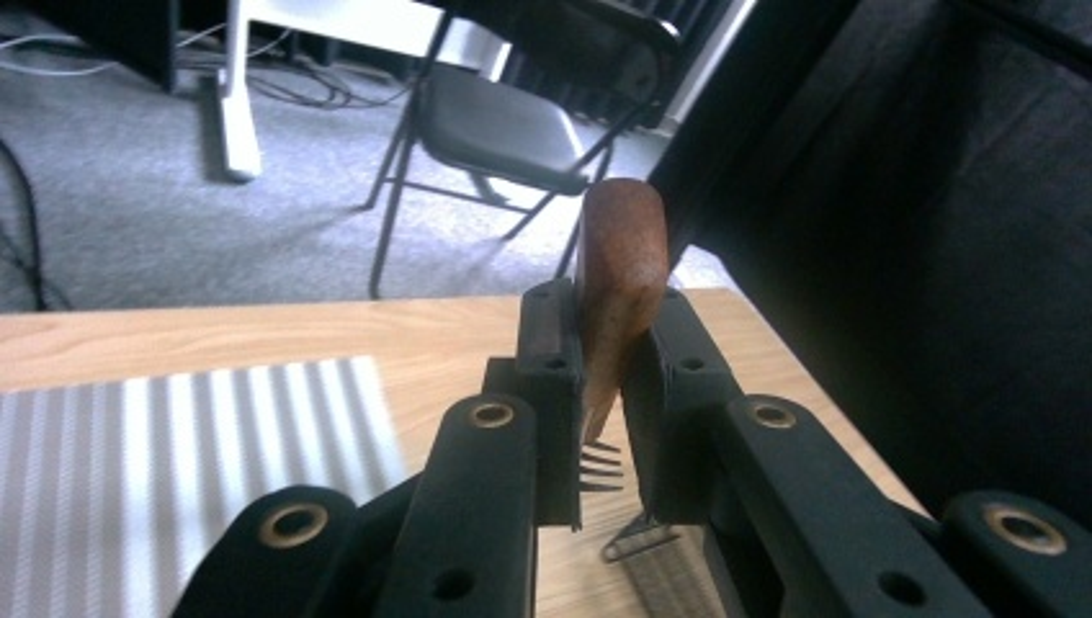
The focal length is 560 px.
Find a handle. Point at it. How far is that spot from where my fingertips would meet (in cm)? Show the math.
Where the fingertips would meet: at (593, 346), depth ≈ 11.4 cm
Handle: at (619, 276), depth ≈ 8.1 cm
Ahead = object depth − fingertip depth = 8.1 − 11.4 = -3.3 cm
Right of the fingertips ≈ 0.1 cm
Down from the fingertips ≈ -1.2 cm
Distance = √(ahead² + right² + down²) = √((-3.3)² + 0.1² + (-1.2)²) = 3.5 cm
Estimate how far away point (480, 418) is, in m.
0.072
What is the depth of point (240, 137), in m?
1.445
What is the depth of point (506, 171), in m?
1.122
